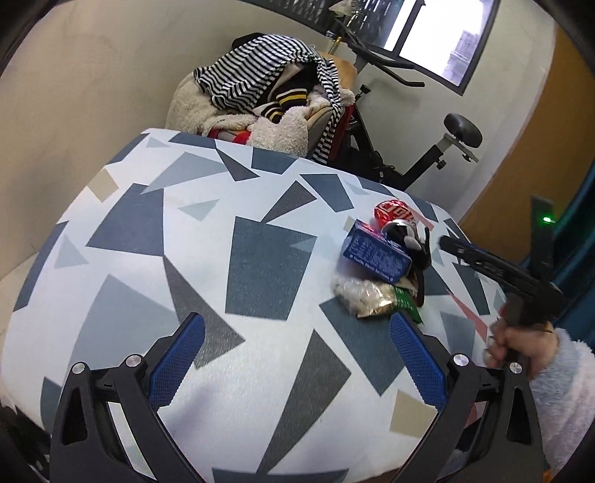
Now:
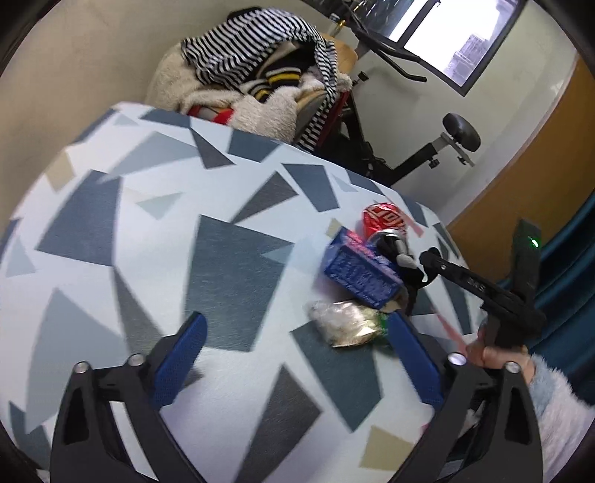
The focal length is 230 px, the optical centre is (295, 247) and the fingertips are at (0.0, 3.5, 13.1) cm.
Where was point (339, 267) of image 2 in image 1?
[355, 248]
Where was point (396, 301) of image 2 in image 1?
[408, 278]
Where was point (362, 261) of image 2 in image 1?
[374, 241]
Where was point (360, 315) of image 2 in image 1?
[378, 289]
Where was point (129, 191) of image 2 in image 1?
[170, 199]
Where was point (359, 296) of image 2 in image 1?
[375, 273]
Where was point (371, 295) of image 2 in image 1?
[385, 272]
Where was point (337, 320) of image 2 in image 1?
[358, 292]
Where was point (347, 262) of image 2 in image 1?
[362, 243]
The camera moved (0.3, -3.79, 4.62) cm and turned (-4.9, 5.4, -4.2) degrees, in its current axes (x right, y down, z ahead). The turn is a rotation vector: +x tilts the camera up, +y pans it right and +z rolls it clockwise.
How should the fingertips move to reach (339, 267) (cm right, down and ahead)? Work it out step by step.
Same point in image 1: (355, 248)
Lens distortion: small
With the camera's turn undone = (355, 248) rotated by (4.9, -5.4, 4.2) degrees = (333, 232)
Parallax in y = 232 - 267 = -35 px
Pixels from centre = 232 - 247 = -15 px
Depth = (focal length × move down - pixels from centre × move ahead) / parallax = (230 × (-3.79) - (-15) × 4.62) / (-35) = (-871.7 - (-69.3)) / (-35) = -802.4 / (-35) = 22.9 cm
Right of the camera = (x - centre x) × depth / focal length = (339 - 295) × 22.9 / 230 = 4.4 cm
Down from the camera = (y - centre y) × depth / focal length = (267 - 247) × 22.9 / 230 = 2.0 cm
From the fingertips = (right, down, depth) - fingertips = (4.4, 2.0, 22.9) - (0.0, 3.5, 13.1) = (4.4, -1.5, 9.8) cm
Between the fingers? no
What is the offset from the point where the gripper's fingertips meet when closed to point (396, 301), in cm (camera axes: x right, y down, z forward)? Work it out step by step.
Same point in image 1: (408, 278)
Lens distortion: small
With the camera's turn undone = (408, 278) rotated by (4.9, -5.4, 4.2) degrees = (380, 264)
Parallax in y = 264 - 301 = -37 px
Pixels from centre = 264 - 247 = 17 px
Depth = (focal length × move down - pixels from centre × move ahead) / parallax = (230 × (-3.79) - 17 × 4.62) / (-37) = (-871.7 - 78.54) / (-37) = -950.24 / (-37) = 25.7 cm
Right of the camera ≈ 12.4 cm
Down from the camera ≈ 6.6 cm
From the fingertips = (right, down, depth) - fingertips = (12.4, 6.6, 25.7) - (0.0, 3.5, 13.1) = (12.4, 3.1, 12.6) cm
Between the fingers? no
